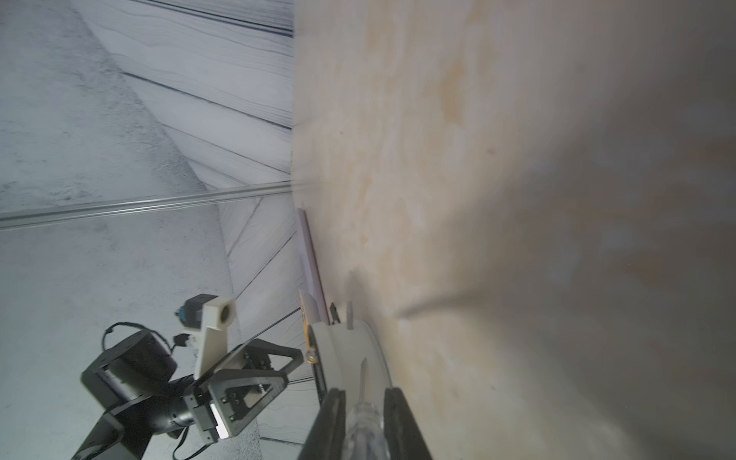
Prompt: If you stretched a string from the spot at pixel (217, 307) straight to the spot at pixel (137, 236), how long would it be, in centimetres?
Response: 59.9 centimetres

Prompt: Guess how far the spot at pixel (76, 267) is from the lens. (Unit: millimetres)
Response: 630 millimetres

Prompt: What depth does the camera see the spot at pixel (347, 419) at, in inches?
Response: 3.5 inches

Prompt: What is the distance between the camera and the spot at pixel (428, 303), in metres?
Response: 0.133 metres

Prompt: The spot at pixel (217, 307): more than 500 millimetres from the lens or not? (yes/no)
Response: no

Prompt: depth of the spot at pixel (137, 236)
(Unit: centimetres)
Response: 68.3 centimetres

